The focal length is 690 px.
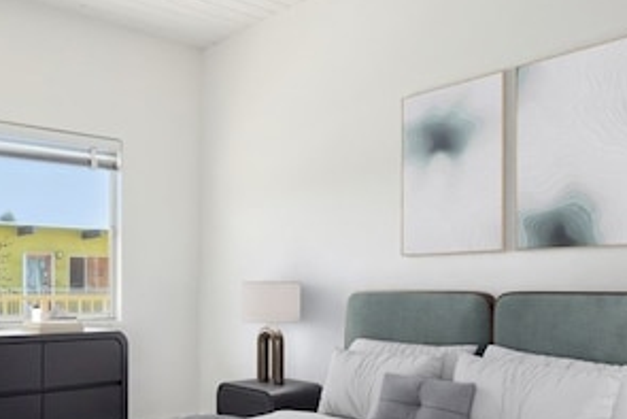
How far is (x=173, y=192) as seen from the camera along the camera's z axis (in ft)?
17.0

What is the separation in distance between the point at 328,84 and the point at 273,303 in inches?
54.7

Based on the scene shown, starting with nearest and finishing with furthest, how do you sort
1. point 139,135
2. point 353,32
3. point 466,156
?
point 466,156, point 353,32, point 139,135

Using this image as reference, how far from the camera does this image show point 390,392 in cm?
294

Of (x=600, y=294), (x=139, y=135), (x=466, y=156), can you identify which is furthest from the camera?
(x=139, y=135)

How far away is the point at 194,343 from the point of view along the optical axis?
515 centimetres

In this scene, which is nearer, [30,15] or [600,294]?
[600,294]

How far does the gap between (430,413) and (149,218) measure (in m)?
2.91

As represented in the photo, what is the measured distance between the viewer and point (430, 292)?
3582 mm

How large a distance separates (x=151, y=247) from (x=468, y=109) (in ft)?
8.27

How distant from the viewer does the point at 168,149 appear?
519 centimetres

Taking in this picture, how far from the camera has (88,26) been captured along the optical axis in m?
4.80

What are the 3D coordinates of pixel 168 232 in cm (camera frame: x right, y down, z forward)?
(-108, 18, 512)

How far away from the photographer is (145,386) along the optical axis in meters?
4.84

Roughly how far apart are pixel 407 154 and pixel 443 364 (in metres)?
1.23

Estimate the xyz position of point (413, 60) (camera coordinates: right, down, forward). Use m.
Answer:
(0.53, -0.78, 3.91)

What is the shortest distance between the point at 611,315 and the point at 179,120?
346 cm

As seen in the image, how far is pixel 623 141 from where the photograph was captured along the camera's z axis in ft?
9.87

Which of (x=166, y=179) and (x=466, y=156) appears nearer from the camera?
(x=466, y=156)

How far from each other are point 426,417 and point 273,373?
1.53 m

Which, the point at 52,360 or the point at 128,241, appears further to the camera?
the point at 128,241

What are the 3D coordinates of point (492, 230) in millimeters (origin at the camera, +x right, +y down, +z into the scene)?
(853, 115, 3429)

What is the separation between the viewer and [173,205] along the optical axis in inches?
203
